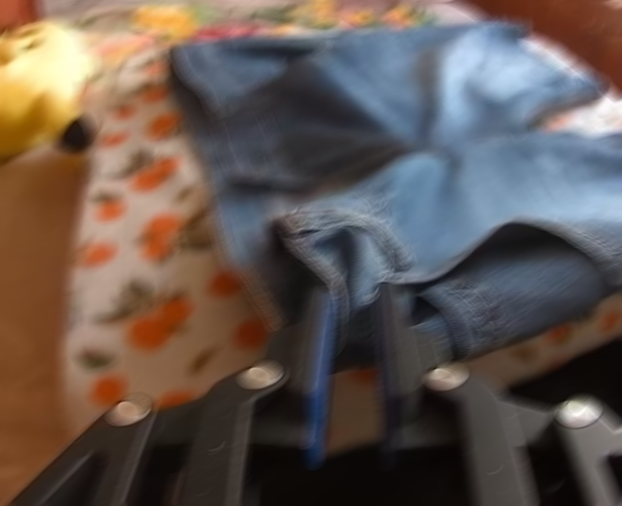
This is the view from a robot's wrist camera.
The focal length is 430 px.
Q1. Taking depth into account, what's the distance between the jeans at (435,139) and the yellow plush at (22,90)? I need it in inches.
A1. around 25.3 in

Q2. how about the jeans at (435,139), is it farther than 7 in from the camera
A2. yes

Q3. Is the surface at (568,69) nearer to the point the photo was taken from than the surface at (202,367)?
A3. no

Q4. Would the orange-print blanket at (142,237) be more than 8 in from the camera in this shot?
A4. yes

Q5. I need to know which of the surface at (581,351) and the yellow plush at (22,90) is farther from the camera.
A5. the yellow plush at (22,90)

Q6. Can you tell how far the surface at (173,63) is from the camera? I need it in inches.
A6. around 14.8 in

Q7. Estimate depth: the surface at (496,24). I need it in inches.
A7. around 21.1 in

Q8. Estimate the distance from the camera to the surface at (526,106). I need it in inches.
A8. around 15.5 in

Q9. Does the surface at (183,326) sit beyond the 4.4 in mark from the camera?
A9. yes

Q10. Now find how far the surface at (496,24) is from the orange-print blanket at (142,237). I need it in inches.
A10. around 22.4 in

